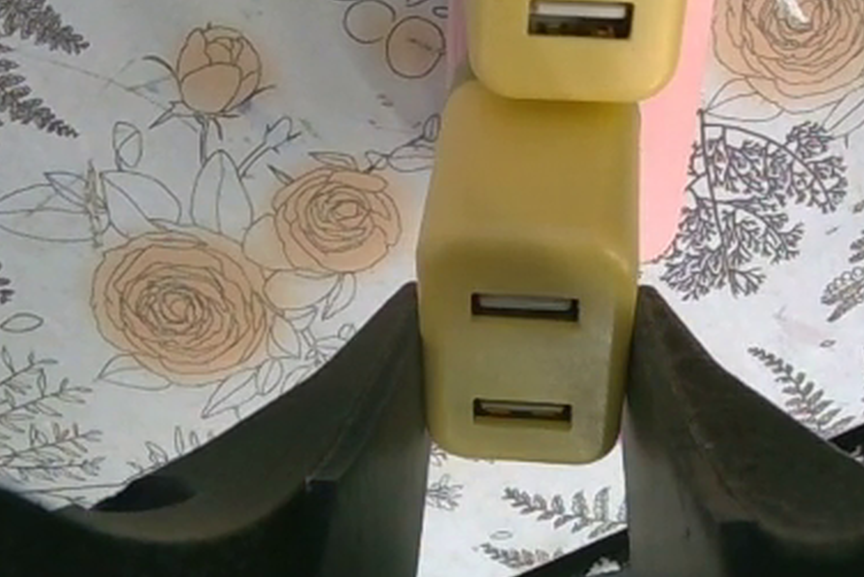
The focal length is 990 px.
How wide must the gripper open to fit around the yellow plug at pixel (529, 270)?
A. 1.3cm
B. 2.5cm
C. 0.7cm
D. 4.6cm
B
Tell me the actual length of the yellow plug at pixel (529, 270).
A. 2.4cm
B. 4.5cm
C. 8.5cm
B
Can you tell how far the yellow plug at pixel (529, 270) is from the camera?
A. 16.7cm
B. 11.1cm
B
